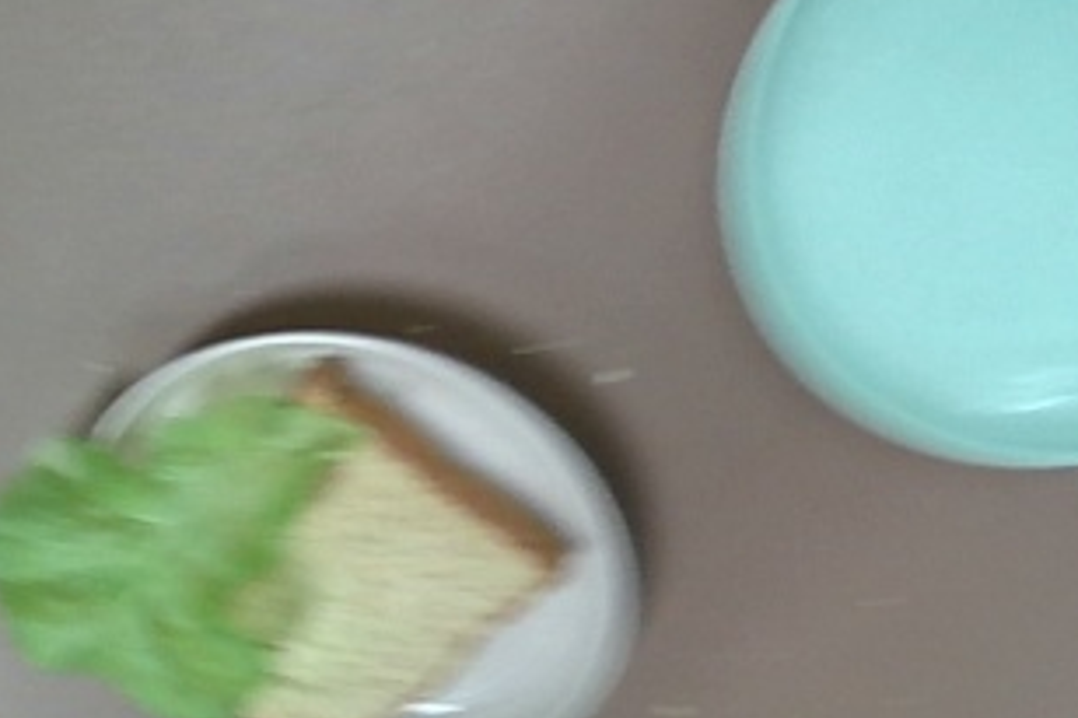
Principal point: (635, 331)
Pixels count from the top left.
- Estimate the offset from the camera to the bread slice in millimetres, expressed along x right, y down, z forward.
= (-80, 80, 483)
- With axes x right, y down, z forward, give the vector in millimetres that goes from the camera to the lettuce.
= (-181, 86, 486)
